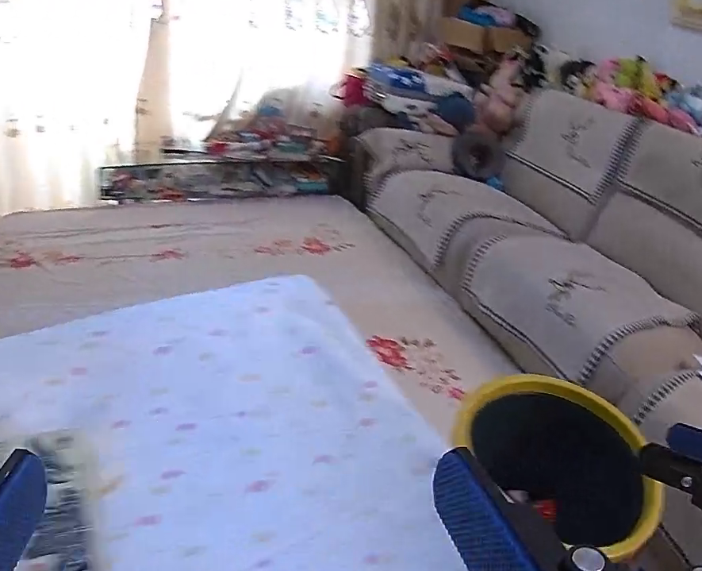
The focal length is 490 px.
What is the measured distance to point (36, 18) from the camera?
6.201 ft

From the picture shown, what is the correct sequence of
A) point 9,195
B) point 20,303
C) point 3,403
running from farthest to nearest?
point 9,195, point 20,303, point 3,403

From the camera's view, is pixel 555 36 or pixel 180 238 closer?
pixel 180 238

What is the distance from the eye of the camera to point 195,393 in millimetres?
332

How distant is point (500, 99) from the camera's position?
2262 mm

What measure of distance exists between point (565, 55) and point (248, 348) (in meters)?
2.311

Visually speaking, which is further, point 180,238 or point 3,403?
point 180,238

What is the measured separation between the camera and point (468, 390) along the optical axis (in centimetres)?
125.1

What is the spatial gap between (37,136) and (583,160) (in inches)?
104.20

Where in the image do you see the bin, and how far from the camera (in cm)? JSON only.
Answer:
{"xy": [561, 463], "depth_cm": 51.3}

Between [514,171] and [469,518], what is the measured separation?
7.321 feet

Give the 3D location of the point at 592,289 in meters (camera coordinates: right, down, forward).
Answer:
(0.659, -0.001, 1.208)

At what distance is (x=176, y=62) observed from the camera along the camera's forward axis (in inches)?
92.68

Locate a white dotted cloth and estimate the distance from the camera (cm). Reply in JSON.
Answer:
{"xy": [207, 515], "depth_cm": 24.9}

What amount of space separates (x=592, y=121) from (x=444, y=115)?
74.3 centimetres

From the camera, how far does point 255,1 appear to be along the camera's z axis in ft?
7.657

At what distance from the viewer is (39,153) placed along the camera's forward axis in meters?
2.194

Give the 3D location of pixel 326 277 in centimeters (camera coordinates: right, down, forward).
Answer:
(-8.6, -2.8, 171.7)

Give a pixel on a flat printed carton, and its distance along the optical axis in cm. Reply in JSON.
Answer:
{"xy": [62, 540], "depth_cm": 20.6}

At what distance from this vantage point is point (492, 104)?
2279 millimetres
